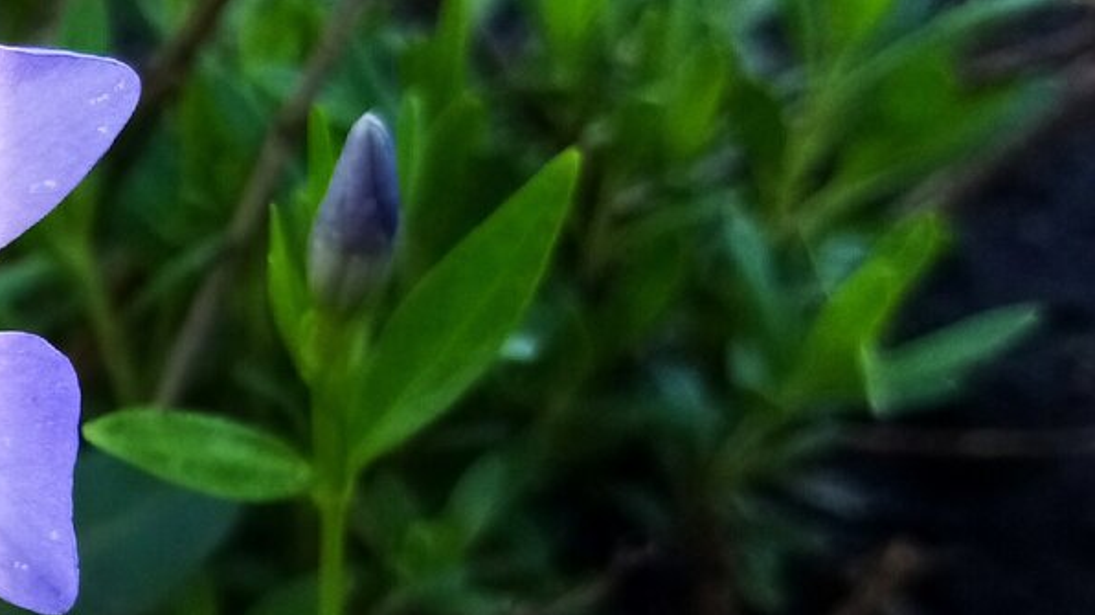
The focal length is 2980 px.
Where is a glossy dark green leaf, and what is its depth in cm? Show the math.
Location: (458, 316)
Endpoints: (353, 465), (579, 156)
Apparent size = sqrt((579 - 353)**2 + (465 - 156)**2) = 383 px
Physical size ~ 1.6 cm
Distance from the camera = focal length * physical size / apparent size = 2980 * 1.6 / 383 = 12.4 cm
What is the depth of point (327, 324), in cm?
12.5
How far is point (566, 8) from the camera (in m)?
0.162
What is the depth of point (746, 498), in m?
0.171
